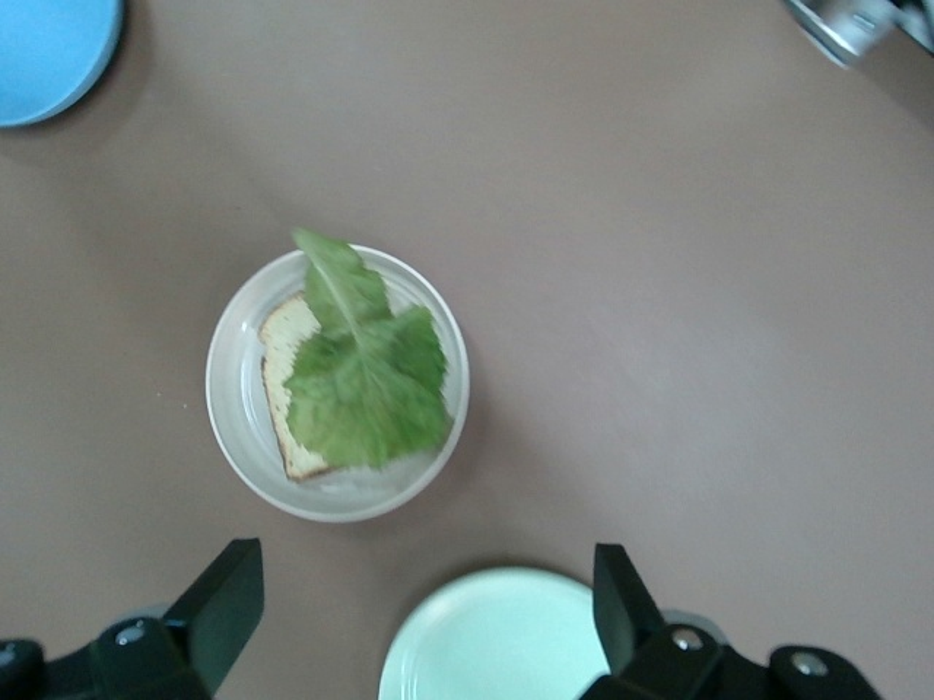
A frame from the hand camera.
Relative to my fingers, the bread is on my left.
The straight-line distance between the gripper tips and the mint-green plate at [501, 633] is 27.0 cm.
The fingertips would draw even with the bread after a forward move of 26.4 cm.
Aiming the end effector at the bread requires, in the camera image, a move up.
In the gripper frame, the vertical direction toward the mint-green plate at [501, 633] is down.
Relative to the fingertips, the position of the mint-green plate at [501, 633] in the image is lower.
